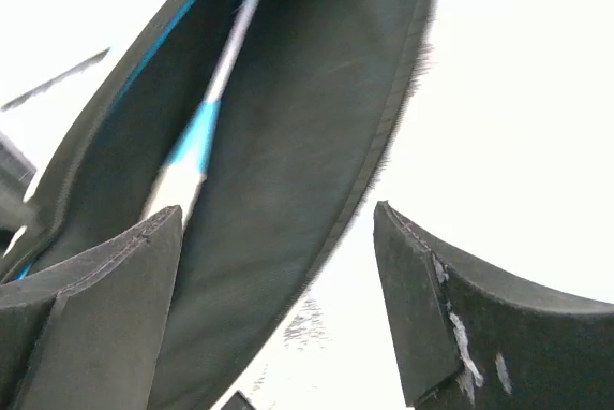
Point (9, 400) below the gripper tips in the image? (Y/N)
Y.
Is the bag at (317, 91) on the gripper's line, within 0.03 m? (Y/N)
N.
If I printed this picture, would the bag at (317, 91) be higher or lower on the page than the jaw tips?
Higher.
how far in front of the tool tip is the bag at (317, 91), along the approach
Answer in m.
~0.154 m.
